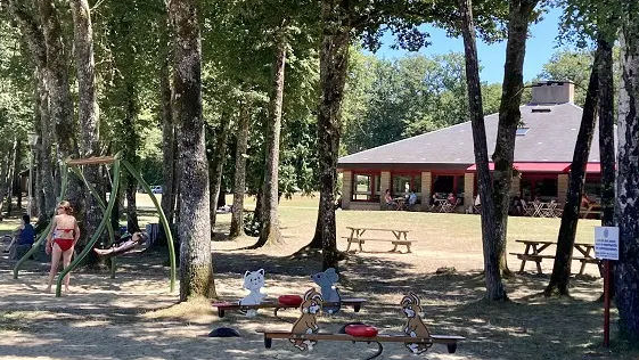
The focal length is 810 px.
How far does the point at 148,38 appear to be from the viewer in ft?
68.8

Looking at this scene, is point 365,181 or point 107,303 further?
point 365,181

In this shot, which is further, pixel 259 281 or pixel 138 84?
pixel 138 84

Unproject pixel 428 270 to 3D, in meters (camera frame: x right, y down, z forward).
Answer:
(2.38, 1.98, 17.91)

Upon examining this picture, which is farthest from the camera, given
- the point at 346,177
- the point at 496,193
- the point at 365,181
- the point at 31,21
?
the point at 365,181

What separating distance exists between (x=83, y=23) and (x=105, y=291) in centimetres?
517

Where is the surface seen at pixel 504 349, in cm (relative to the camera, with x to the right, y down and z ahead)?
(207, 191, 931)

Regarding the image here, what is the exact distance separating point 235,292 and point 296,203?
1842 inches

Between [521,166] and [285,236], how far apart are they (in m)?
17.7

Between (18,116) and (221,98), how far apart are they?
44.5ft

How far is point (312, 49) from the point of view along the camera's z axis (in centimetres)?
2302

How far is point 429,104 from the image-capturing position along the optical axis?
7993cm

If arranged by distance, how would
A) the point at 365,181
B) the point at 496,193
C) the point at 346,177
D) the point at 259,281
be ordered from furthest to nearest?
the point at 365,181 → the point at 346,177 → the point at 496,193 → the point at 259,281

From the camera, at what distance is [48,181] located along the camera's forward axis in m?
22.0

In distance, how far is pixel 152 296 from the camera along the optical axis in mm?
12611

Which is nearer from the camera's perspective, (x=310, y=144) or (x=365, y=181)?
(x=310, y=144)

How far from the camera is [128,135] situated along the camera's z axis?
2620 centimetres

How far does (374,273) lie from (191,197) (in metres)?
7.06

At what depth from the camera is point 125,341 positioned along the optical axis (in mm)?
8954

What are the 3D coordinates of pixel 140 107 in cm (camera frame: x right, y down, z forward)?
(-689, -278, 3053)

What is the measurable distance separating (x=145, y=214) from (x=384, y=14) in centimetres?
3383

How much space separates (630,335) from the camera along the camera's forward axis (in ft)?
30.2

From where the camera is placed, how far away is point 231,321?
10.5 metres
